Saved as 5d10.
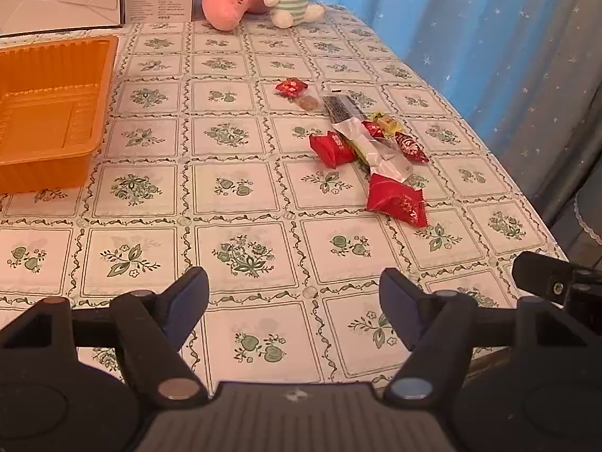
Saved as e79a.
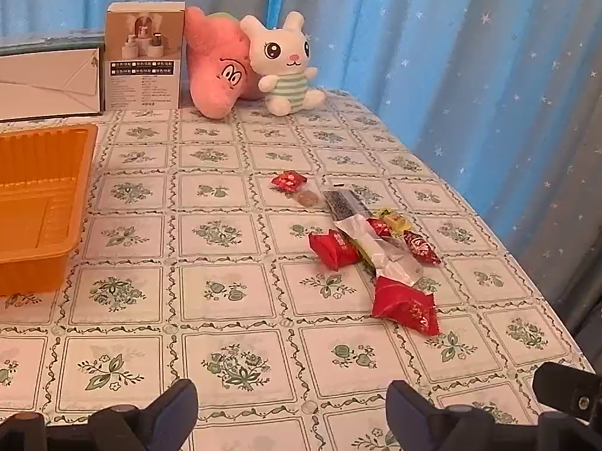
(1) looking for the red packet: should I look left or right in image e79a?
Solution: right
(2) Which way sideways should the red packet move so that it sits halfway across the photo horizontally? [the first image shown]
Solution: left
